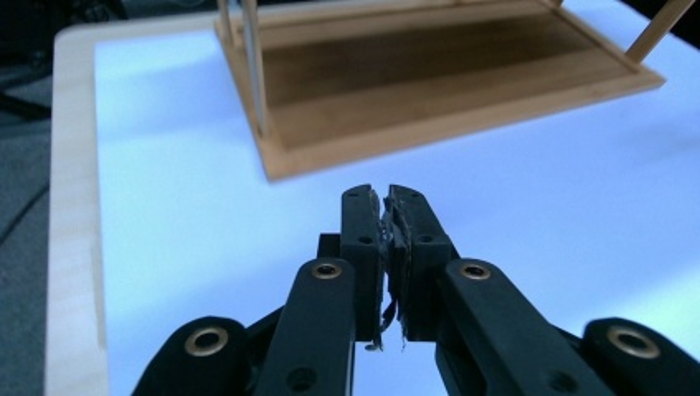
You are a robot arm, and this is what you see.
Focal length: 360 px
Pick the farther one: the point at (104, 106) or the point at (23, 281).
The point at (23, 281).
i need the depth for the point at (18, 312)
81.1 centimetres.
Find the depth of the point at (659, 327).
24.8 centimetres.
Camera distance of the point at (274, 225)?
26.0 centimetres.
